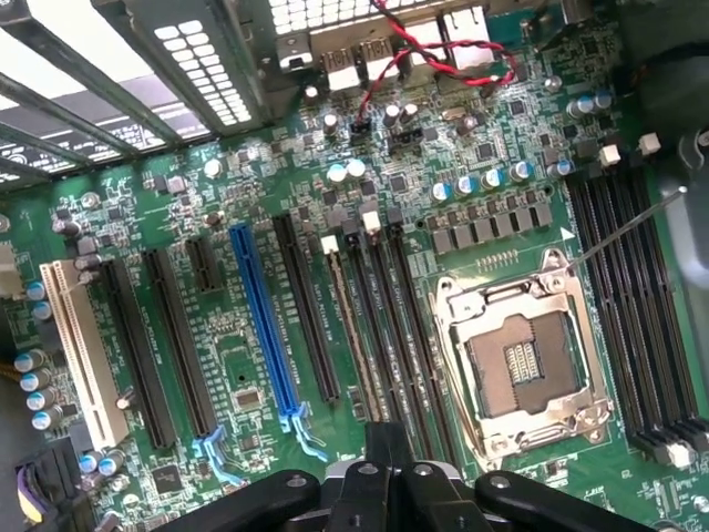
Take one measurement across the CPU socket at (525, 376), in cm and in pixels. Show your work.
True span ≈ 8.4 cm
Opposite edges: (502, 284), (543, 445)
Span in the image = √((543 − 502)² + (445 − 284)²) = 166 px
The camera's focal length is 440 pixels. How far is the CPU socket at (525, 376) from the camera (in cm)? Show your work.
Distance = focal length × true span / span in the image = 440 × 8.4 / 166 = 22.3 cm
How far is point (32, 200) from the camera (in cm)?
20.1
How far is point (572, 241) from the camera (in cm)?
21.9
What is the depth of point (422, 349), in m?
0.212
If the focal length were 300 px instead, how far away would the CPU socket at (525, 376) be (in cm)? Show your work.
Distance = focal length × true span / span in the image = 300 × 8.4 / 166 = 15.2 cm
